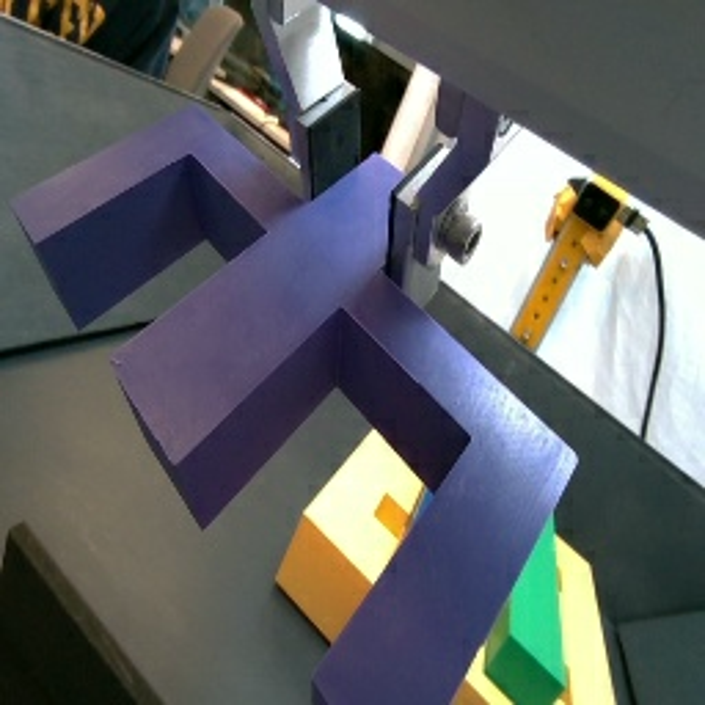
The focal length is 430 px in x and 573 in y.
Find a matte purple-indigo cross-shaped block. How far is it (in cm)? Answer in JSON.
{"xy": [307, 307], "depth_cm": 15.7}
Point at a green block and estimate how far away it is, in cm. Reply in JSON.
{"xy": [524, 645], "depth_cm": 25.1}
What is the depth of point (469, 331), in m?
0.541
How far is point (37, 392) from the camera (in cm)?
31.3
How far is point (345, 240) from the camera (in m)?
0.175
